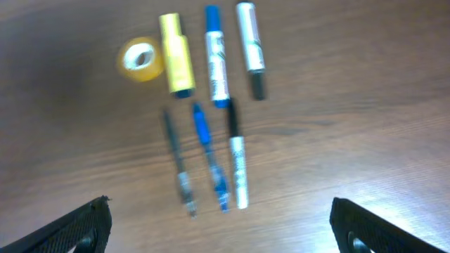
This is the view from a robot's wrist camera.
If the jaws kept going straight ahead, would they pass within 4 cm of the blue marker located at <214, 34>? No.
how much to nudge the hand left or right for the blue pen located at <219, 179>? Left by 0.5 cm.
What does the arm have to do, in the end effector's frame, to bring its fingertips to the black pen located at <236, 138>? Right by 1.6 cm, down by 6.0 cm, forward by 17.9 cm.
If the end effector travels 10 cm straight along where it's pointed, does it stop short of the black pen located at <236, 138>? Yes.
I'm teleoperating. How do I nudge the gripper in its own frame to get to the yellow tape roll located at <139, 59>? Left by 11.8 cm, up by 2.4 cm, forward by 25.5 cm.
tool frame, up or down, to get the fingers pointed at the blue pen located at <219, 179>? Down.
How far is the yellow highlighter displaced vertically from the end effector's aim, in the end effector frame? Up by 2.9 cm.
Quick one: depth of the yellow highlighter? 30.1 cm.
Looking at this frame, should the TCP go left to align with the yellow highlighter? Yes.
